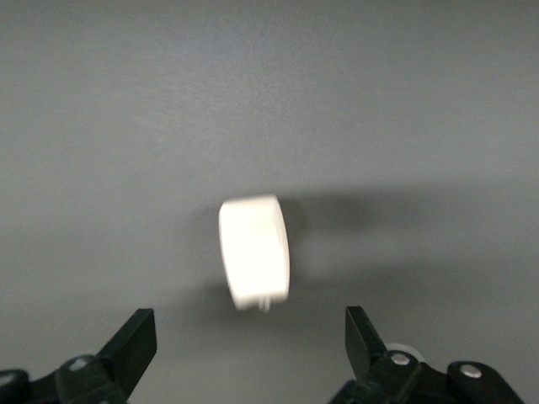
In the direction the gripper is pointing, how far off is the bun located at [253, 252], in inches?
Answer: 0.8 inches
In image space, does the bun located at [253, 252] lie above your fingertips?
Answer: yes
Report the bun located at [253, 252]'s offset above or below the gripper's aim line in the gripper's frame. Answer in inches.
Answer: up 1.4 inches
